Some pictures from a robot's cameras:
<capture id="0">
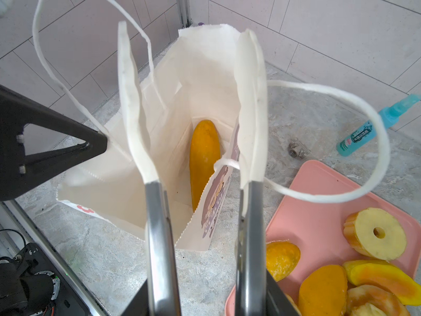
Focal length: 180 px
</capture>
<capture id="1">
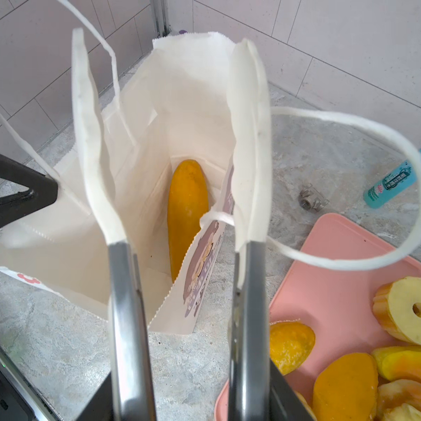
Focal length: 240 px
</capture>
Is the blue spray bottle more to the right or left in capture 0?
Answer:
right
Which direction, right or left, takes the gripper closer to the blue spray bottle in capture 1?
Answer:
right
